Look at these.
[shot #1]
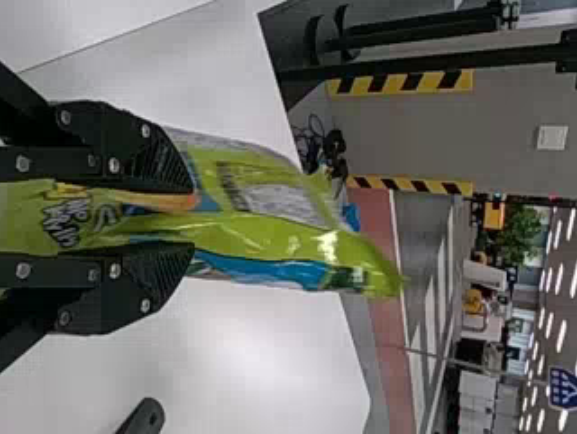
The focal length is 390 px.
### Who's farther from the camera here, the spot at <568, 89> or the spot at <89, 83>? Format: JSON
{"estimate": "spot at <568, 89>"}

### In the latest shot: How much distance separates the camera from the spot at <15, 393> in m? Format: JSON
{"estimate_m": 0.31}

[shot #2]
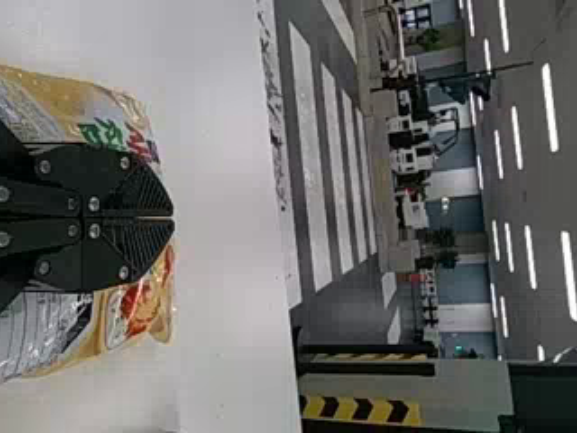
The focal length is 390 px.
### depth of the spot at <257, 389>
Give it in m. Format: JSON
{"estimate_m": 0.49}

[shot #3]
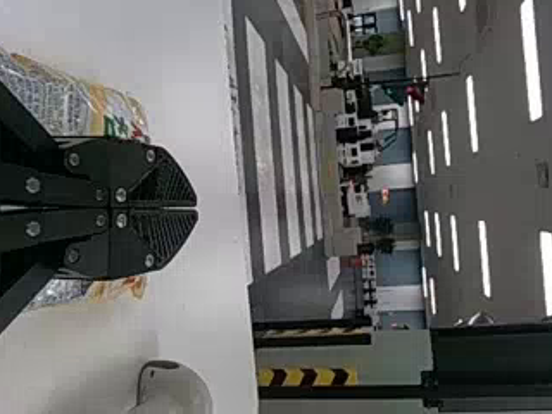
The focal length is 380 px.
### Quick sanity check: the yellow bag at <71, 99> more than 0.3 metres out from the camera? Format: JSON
{"estimate": false}

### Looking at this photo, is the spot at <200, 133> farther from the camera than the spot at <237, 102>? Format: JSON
{"estimate": false}

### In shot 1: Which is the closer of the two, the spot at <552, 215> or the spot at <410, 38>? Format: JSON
{"estimate": "spot at <410, 38>"}

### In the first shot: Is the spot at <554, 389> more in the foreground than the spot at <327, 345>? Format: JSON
{"estimate": false}

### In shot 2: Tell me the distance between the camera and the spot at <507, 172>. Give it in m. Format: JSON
{"estimate_m": 8.88}

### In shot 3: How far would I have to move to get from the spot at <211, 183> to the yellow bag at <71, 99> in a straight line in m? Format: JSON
{"estimate_m": 0.34}

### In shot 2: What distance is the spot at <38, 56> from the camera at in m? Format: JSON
{"estimate_m": 0.26}

